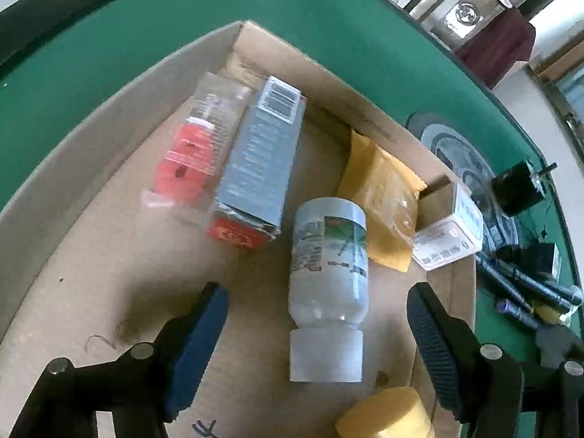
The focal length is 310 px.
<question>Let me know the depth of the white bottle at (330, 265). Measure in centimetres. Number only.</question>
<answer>11</answer>
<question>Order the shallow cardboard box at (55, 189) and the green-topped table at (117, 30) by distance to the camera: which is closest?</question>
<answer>shallow cardboard box</answer>
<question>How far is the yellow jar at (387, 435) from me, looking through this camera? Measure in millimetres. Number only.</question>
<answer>91</answer>
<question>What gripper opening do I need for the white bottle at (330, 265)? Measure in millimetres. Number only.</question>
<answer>29</answer>
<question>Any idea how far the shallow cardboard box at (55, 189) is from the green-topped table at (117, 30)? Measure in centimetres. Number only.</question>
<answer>13</answer>
